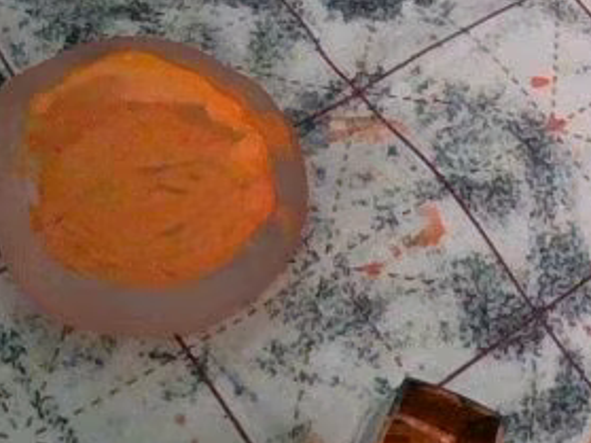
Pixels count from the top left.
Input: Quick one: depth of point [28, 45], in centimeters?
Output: 28.8 centimeters
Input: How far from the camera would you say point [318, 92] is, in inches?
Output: 11.5 inches
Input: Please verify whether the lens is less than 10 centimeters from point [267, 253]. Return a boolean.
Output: false
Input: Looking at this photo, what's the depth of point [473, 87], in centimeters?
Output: 29.3 centimeters
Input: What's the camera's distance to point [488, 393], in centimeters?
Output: 24.6 centimeters
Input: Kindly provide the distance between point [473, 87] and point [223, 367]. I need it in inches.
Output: 5.2 inches
